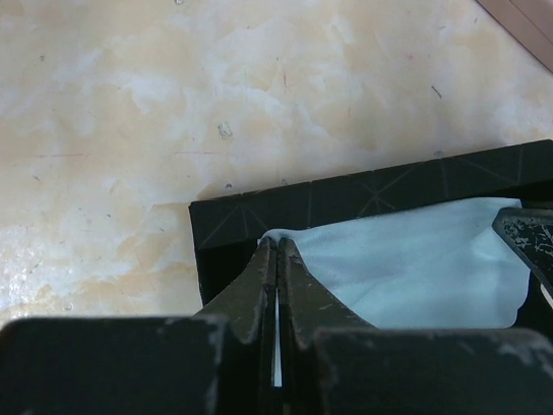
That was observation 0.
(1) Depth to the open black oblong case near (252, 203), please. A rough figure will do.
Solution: Approximately 149 millimetres
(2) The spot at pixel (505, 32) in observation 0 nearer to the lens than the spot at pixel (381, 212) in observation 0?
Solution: No
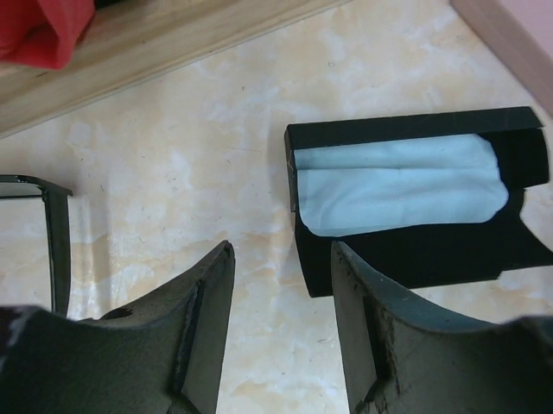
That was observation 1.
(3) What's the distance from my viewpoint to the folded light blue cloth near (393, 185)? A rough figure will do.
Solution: Approximately 215 millimetres
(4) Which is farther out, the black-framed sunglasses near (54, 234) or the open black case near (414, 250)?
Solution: The open black case
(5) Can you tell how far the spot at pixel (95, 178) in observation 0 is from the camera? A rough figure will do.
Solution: Approximately 169 millimetres
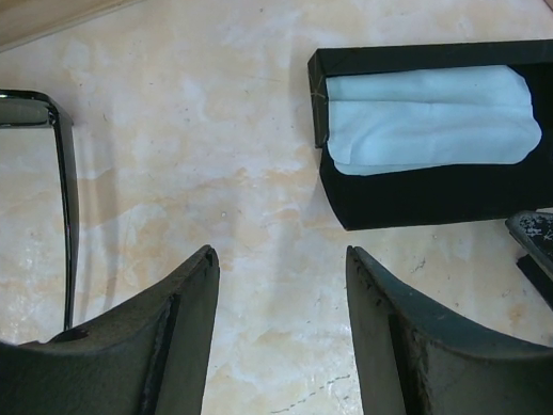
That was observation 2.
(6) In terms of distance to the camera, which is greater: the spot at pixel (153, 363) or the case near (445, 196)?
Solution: The case near (445, 196)
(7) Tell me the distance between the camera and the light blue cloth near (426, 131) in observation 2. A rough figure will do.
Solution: Approximately 245 millimetres
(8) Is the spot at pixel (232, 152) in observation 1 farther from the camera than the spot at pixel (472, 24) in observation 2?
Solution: No
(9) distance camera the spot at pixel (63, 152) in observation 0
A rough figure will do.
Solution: Approximately 168 millimetres
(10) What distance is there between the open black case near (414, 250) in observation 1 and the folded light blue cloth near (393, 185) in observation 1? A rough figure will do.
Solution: Approximately 44 millimetres
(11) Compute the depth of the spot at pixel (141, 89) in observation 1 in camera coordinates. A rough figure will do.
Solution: Approximately 219 millimetres
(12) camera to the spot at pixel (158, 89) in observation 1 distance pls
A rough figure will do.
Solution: Approximately 220 millimetres
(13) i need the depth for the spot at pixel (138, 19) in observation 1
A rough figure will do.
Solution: Approximately 171 millimetres
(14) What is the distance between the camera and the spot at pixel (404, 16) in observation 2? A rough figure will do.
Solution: Approximately 262 millimetres
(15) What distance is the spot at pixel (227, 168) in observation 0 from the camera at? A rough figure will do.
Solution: Approximately 177 millimetres
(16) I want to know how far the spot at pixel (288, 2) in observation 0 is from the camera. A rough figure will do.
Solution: Approximately 183 millimetres
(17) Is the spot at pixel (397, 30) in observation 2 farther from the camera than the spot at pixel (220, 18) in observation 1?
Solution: Yes
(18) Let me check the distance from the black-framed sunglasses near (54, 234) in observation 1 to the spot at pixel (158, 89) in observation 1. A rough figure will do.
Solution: Approximately 109 millimetres
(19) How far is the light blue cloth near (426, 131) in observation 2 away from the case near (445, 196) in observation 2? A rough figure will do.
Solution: Approximately 41 millimetres
